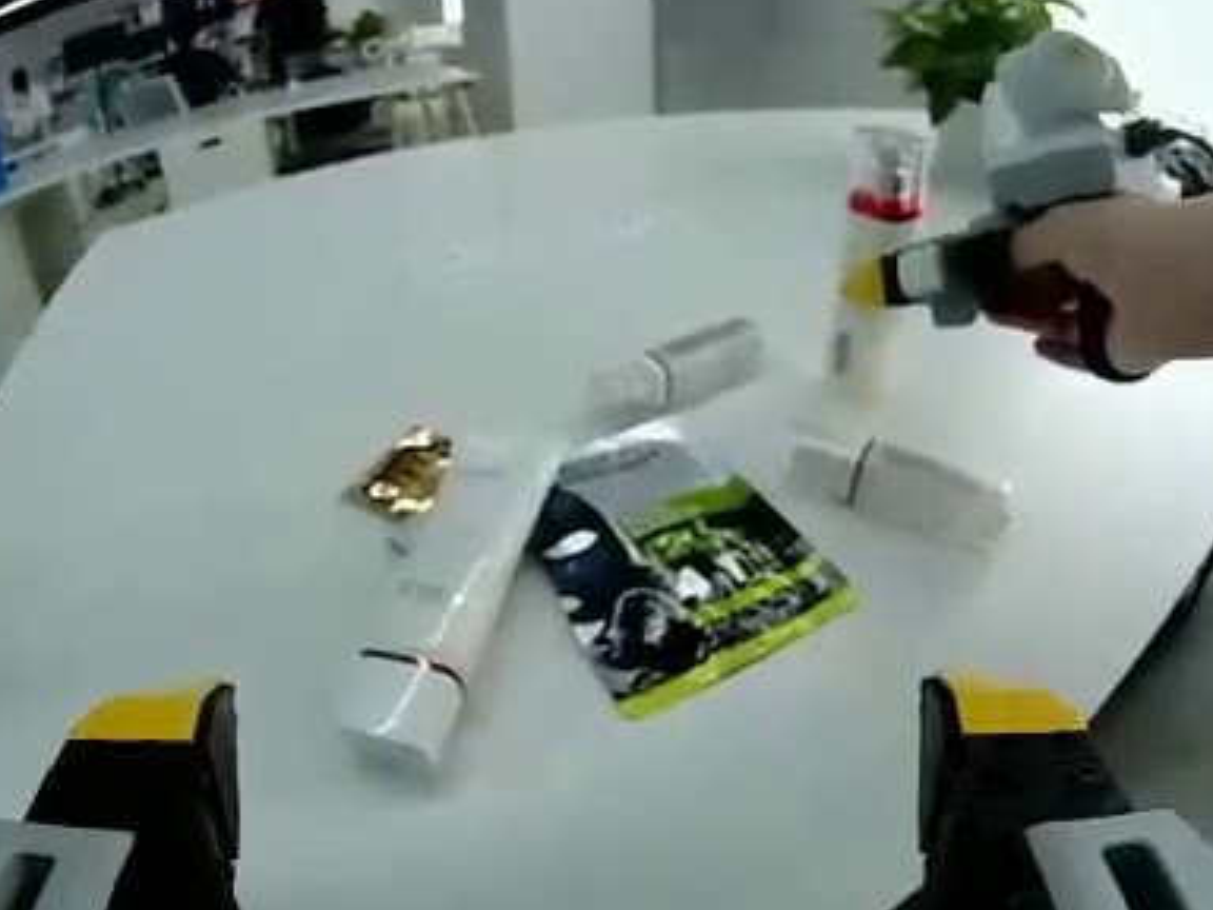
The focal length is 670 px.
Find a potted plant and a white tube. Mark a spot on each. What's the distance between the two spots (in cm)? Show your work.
Potted plant: pixel (952, 39), depth: about 77.9 cm
White tube: pixel (405, 699), depth: about 21.7 cm
Offset across the image: about 93.0 cm
Depth offset = 77.9 - 21.7 = 56.2 cm
Distance = sqrt(offset across the image^2 + depth offset^2) = sqrt(93.0^2 + 56.2^2) = 108.7 cm
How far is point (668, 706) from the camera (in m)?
0.24
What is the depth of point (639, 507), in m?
0.33
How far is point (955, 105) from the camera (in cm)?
78.5
